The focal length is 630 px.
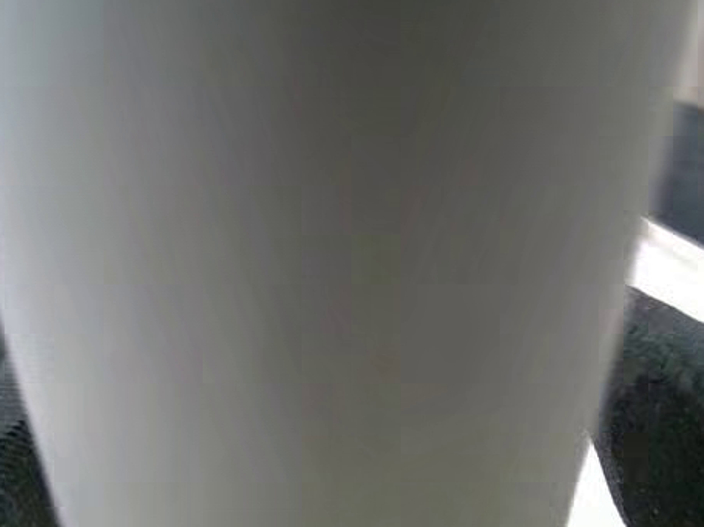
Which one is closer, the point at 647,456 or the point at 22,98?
the point at 22,98

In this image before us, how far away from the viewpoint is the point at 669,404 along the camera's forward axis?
0.219 ft

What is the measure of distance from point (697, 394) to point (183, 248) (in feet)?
0.170

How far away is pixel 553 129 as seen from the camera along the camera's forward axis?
4.6 centimetres

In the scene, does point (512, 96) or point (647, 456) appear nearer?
point (512, 96)

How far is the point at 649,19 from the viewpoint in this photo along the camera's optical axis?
0.150 feet

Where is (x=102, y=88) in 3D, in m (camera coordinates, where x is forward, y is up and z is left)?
(0.042, 0.012, 0.017)

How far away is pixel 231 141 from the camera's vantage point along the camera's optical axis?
0.043 meters

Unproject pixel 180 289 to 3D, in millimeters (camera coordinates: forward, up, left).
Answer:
(47, -2, 13)

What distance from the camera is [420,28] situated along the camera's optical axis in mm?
41

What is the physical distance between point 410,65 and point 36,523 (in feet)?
0.179

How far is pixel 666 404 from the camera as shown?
2.65 inches

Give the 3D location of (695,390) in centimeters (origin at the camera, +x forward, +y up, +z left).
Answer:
(6.5, -1.3, -3.4)

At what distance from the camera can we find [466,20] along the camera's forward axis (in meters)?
0.041

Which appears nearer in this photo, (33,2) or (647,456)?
(33,2)

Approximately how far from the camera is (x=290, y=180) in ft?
0.144

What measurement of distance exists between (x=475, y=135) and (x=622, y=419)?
4.5cm

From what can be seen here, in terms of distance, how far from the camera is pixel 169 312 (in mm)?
48

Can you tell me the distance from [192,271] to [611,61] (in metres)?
0.034

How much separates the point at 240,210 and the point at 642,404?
0.050 m
